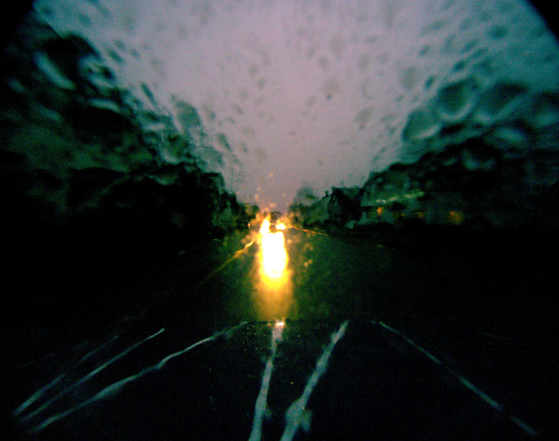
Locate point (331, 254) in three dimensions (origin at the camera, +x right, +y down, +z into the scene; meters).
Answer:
(2.15, 1.36, 8.29)

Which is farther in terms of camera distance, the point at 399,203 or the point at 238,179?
the point at 399,203

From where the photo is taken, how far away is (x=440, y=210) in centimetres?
1887

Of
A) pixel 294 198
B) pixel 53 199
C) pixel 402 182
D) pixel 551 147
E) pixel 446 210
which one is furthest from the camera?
pixel 294 198

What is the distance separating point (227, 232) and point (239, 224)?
779 centimetres

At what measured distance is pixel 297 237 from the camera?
1665cm

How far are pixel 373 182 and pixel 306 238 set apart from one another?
2017 cm

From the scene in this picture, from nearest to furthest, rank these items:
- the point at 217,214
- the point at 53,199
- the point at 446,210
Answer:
the point at 53,199
the point at 446,210
the point at 217,214

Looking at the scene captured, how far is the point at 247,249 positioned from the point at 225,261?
3824 millimetres

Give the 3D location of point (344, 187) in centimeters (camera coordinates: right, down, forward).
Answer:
(1484, -822, 4530)

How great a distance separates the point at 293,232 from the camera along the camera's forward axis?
74.8ft

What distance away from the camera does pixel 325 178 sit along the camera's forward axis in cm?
2291

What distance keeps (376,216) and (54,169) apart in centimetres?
3154

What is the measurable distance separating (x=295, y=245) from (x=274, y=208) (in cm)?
1260

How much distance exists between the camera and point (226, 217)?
38.7m

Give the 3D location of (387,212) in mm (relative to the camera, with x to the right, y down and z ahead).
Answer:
(14519, -1368, 26790)

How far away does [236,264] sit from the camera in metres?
7.55

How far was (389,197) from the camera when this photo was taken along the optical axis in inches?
1028

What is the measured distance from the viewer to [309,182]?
148 feet

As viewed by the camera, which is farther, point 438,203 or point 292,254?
point 438,203

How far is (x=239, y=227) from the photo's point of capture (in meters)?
27.9

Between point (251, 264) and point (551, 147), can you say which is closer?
point (251, 264)

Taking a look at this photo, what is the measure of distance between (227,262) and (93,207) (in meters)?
7.20
